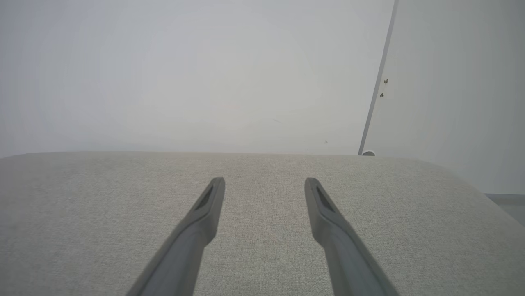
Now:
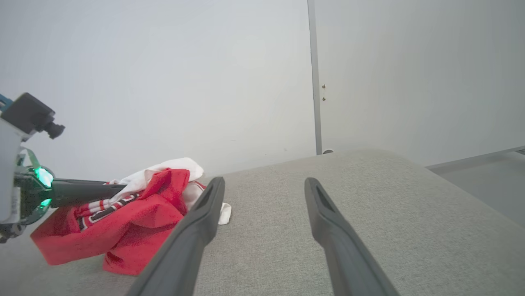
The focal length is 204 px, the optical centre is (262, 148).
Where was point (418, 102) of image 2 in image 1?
[485, 122]
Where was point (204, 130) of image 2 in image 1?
[247, 101]
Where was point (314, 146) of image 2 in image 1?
[358, 144]
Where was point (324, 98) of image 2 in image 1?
[382, 95]
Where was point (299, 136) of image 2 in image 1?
[345, 130]
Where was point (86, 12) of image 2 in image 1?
out of view
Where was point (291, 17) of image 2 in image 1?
out of view
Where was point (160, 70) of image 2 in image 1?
[216, 27]
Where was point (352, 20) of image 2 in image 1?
[441, 11]
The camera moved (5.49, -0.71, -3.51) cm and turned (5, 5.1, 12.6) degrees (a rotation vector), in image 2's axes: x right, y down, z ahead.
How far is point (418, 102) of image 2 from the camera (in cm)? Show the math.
Same point in image 1: (485, 122)
Lens distortion: too large to triangulate
Depth by eye: about 70.0 cm
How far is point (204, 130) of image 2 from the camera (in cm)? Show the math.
Same point in image 1: (247, 101)
Lens distortion: small
With the camera's turn undone = (247, 101) rotated by (-5, -5.1, -12.6) degrees = (221, 125)
Shift in x = 221 - 204 = 17 px
Pixels from centre = 221 - 262 = -41 px
Depth = (focal length * move right - pixels from centre * move ahead) / shift = (204 * 5.49 - (-41) * (-3.51)) / 17 = (1119.96 - 143.91) / 17 = 976.05 / 17 = 57.4 cm
